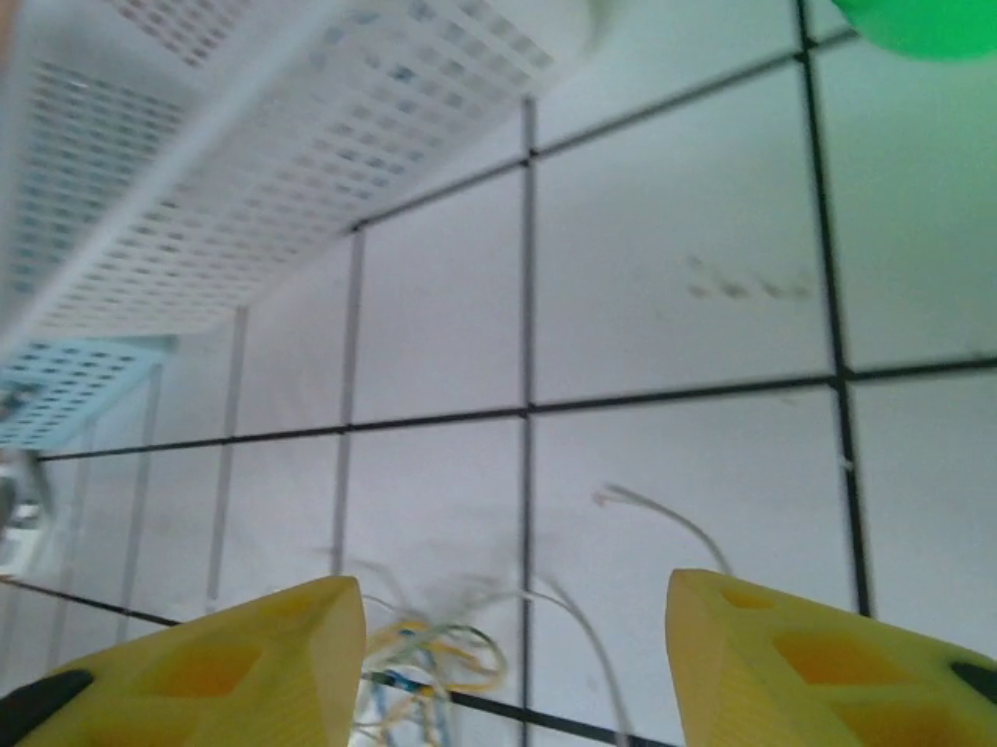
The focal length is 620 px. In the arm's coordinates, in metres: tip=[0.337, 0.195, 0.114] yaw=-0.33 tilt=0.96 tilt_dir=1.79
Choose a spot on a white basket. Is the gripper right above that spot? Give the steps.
White basket: pixel (192, 143)
Spot straight below the gripper: (730, 589)
Gap right in the picture ≈ -0.106 m
Gap up in the picture ≈ 0.131 m
Picture right, in the arm's axes = (cos(yaw), sin(yaw)) = (cos(-0.33), sin(-0.33)) = (0.946, -0.324)
Picture up, in the arm's axes = (-sin(yaw), cos(yaw)) = (0.324, 0.946)
Move = gap right × picture right + gap up × picture up = -0.106 × (0.946, -0.324) + 0.131 × (0.324, 0.946) = (-0.058, 0.158) m
Target = tip + move = (0.337, 0.195) + (-0.058, 0.158) = (0.279, 0.353) m
Length of the move = √((-0.058)² + 0.158²) = 0.168 m
Lined up (within 0.02 m)? 0.168 ≥ 0.02, so no
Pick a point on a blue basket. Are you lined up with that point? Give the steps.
Blue basket: pixel (56, 382)
Spot straight below the gripper: (730, 589)
Gap right in the picture ≈ -0.387 m
Gap up in the picture ≈ 0.126 m
Picture right, in the arm's axes = (cos(yaw), sin(yaw)) = (cos(-0.33), sin(-0.33)) = (0.946, -0.324)
Picture up, in the arm's axes = (-sin(yaw), cos(yaw)) = (0.324, 0.946)
Move = gap right × picture right + gap up × picture up = -0.387 × (0.946, -0.324) + 0.126 × (0.324, 0.946) = (-0.325, 0.245) m
Target = tip + move = (0.337, 0.195) + (-0.325, 0.245) = (0.012, 0.440) m
Length of the move = √((-0.325)² + 0.245²) = 0.407 m
Lined up (within 0.02 m)? 0.407 ≥ 0.02, so no
